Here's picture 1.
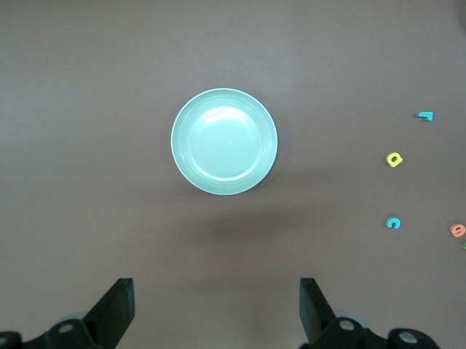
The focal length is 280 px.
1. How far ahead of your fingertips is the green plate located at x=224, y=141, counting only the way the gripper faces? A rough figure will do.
0.38 meters
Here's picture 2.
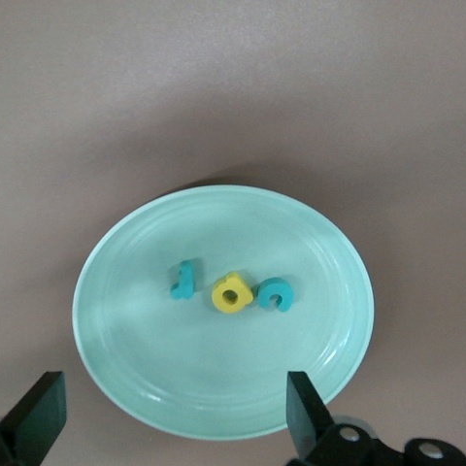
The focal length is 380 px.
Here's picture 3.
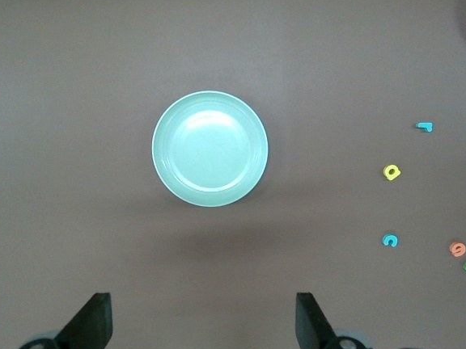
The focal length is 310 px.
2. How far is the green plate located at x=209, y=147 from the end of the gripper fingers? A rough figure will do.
0.41 meters
